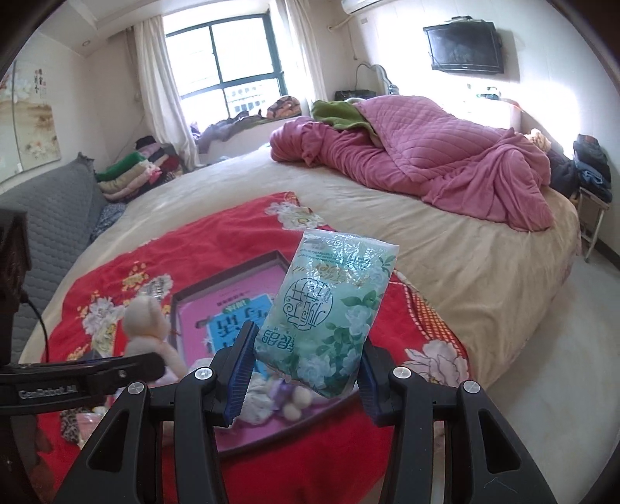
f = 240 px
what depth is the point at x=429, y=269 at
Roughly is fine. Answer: around 0.37 m
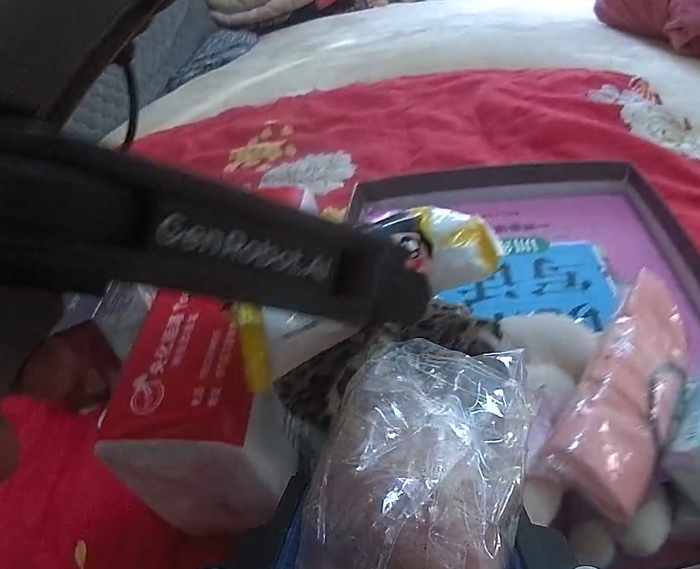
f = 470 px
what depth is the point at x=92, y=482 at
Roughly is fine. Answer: around 0.25 m
